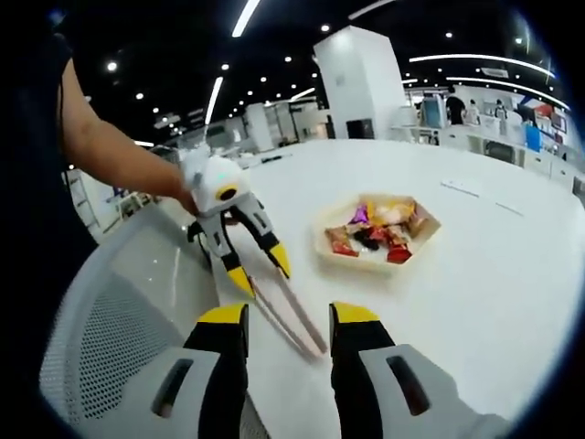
Operator: Between the hexagonal wooden tray located at x=377, y=227 and point x=278, y=143, what's closest to the camera?
A. the hexagonal wooden tray located at x=377, y=227
B. point x=278, y=143
Robot: A. the hexagonal wooden tray located at x=377, y=227
Operator: Between point x=203, y=112 and point x=206, y=176, what's closest to the camera?
A. point x=206, y=176
B. point x=203, y=112
Robot: A. point x=206, y=176
Operator: Between point x=410, y=176 and point x=355, y=239, what's closest to the camera?
A. point x=355, y=239
B. point x=410, y=176
Robot: A. point x=355, y=239
Operator: Between point x=127, y=268 and point x=262, y=105, what's closest to the camera?
A. point x=127, y=268
B. point x=262, y=105
Robot: A. point x=127, y=268
Operator: distance point x=262, y=105 and the hexagonal wooden tray located at x=377, y=227
A. 170.0 inches
B. 242.0 inches
Robot: B. 242.0 inches
